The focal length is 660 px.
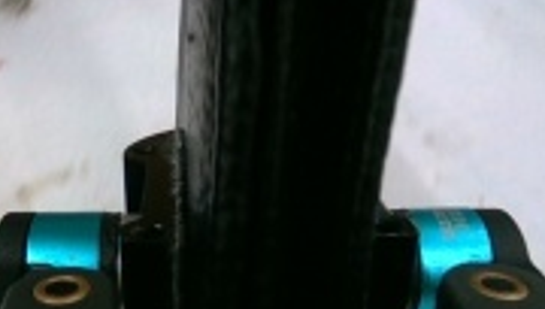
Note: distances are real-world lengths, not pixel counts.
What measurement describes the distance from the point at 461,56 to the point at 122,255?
9.67 inches

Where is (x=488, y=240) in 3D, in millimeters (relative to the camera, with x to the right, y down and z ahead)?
(29, 12, 93)

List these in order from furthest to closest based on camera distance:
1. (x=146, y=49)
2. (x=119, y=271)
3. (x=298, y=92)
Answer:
(x=146, y=49)
(x=119, y=271)
(x=298, y=92)

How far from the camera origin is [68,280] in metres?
0.076

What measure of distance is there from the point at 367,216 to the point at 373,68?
0.015 metres

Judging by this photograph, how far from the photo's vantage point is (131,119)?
283 millimetres

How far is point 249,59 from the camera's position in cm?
6.5

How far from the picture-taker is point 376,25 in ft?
0.216

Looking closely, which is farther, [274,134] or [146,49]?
[146,49]

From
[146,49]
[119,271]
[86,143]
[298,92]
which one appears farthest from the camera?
[146,49]

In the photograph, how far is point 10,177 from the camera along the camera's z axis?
26.1cm

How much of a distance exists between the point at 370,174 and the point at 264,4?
0.79 inches

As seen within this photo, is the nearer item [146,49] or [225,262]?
[225,262]

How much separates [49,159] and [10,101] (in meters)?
0.047

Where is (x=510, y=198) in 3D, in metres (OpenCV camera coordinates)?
(0.083, 0.016, 0.246)

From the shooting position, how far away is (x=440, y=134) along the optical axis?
0.270 m

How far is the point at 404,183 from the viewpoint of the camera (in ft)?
0.829

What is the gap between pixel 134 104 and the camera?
0.953 feet

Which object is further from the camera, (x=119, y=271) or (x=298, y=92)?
(x=119, y=271)

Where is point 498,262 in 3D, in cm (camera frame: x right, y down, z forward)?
(3.0, 1.5, 9.1)

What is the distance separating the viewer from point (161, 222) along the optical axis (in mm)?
92

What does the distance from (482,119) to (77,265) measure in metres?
0.220

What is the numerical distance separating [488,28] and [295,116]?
0.272 meters
